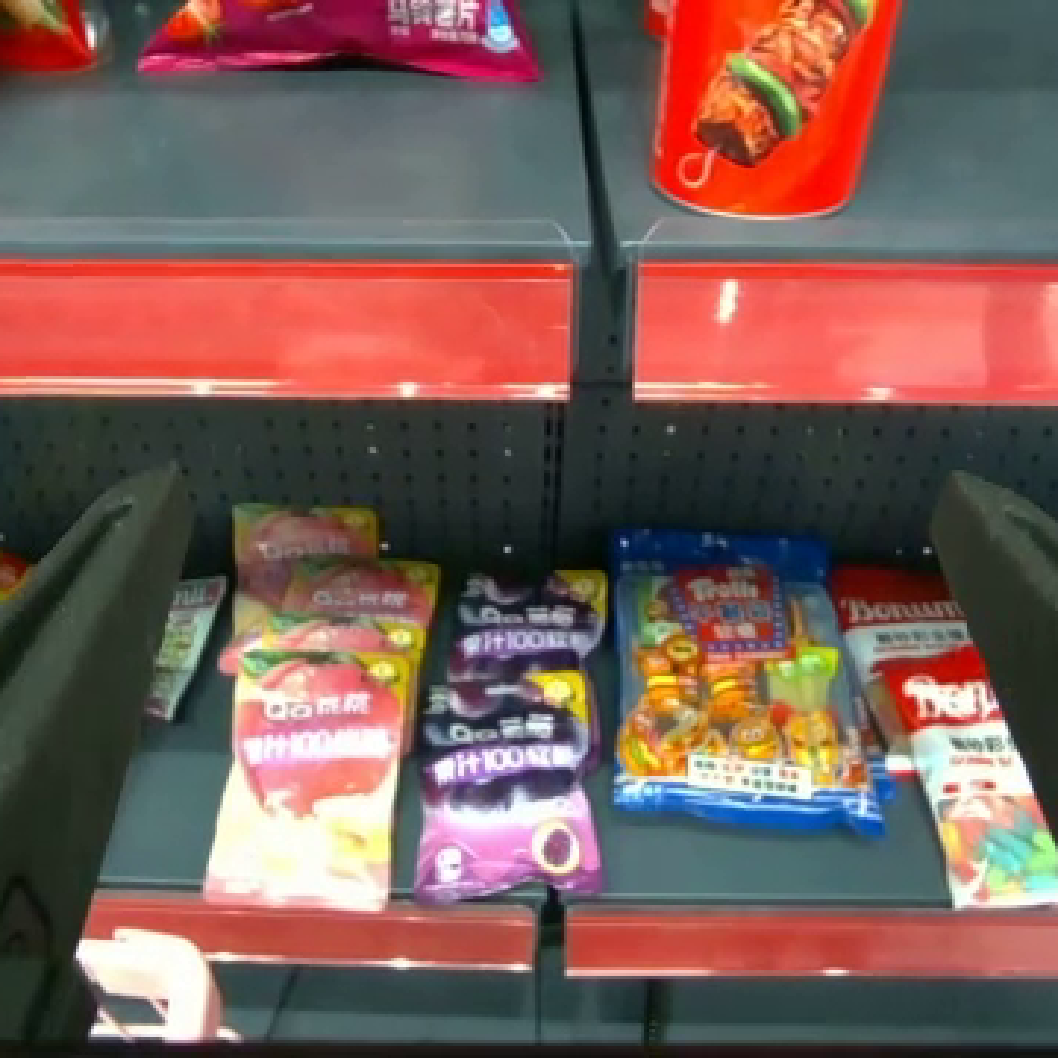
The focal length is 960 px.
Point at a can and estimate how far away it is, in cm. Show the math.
Position in the image: (774, 69)
Edges: (659, 108), (874, 108)
Span in pixels = 874 - 659 = 215 px
Real span: about 6.3 cm
Distance = focal length * real span / span in pixels = 960 * 6.3 / 215 = 28.1 cm
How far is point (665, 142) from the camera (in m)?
0.302
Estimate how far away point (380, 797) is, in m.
0.585
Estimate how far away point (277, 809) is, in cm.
58.1
